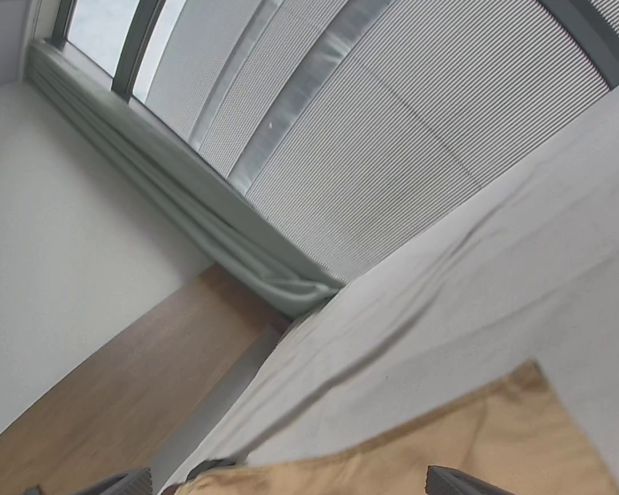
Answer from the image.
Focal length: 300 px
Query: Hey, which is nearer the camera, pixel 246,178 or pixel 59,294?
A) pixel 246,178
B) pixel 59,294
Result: B
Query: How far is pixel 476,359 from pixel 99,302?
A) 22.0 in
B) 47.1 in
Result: B
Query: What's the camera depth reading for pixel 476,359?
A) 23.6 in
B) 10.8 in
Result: B
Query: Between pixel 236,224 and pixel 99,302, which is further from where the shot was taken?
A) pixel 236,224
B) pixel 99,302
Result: A
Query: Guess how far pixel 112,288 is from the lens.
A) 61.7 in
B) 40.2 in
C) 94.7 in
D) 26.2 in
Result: B
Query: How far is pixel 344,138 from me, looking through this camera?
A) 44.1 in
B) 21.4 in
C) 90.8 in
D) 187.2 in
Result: A
